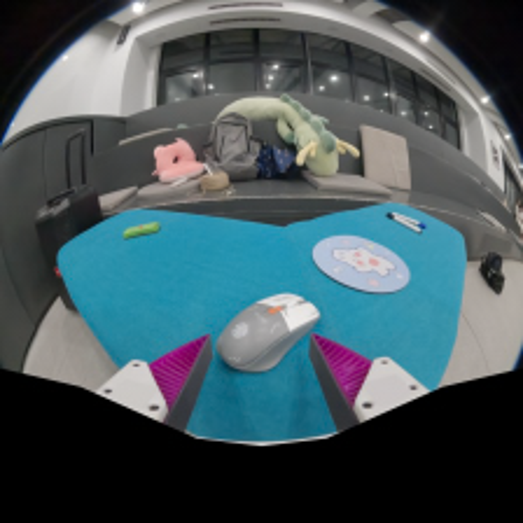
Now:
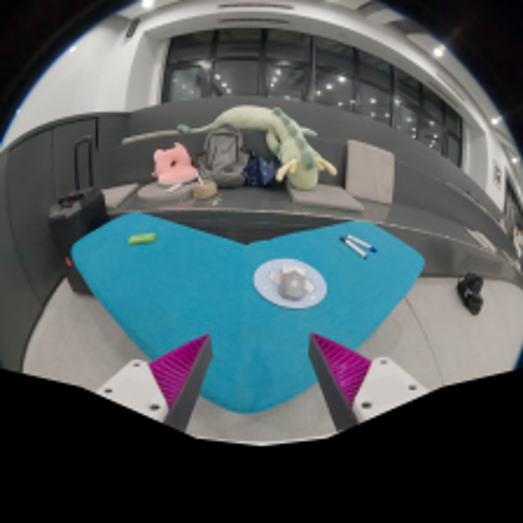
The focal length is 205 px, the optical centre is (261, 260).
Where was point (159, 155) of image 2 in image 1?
[160, 150]
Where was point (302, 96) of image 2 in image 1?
[302, 92]
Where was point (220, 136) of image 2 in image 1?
[227, 125]
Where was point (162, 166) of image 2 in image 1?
[163, 163]
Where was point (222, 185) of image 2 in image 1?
[234, 178]
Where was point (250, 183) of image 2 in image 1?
[265, 174]
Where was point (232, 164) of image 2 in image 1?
[243, 154]
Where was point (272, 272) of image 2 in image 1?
[332, 251]
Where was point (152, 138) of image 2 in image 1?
[151, 136]
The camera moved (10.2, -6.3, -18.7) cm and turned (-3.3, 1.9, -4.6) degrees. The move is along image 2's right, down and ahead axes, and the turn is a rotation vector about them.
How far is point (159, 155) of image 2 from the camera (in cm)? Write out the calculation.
Same point in image 1: (160, 150)
Lens distortion: too large to triangulate
Depth ≈ 116.0 cm
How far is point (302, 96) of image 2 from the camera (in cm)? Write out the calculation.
Same point in image 1: (302, 92)
Lens distortion: too large to triangulate
Depth ≈ 200.3 cm
